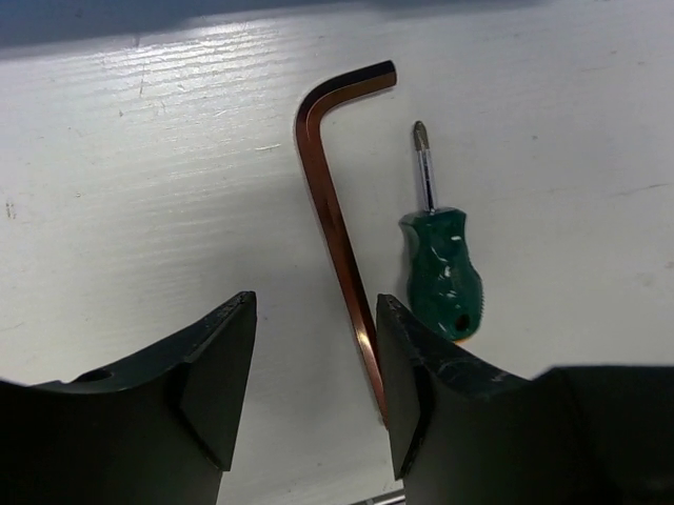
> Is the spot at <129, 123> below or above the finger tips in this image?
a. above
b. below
a. above
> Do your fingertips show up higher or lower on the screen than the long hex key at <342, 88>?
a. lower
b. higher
a. lower
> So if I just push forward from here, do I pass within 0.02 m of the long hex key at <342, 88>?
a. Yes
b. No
b. No
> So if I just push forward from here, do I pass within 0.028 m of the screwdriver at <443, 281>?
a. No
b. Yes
a. No
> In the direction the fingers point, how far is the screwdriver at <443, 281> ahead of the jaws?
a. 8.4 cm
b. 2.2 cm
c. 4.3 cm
b. 2.2 cm
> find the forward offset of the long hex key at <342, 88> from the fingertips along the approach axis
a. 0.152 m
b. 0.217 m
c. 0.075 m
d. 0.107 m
c. 0.075 m
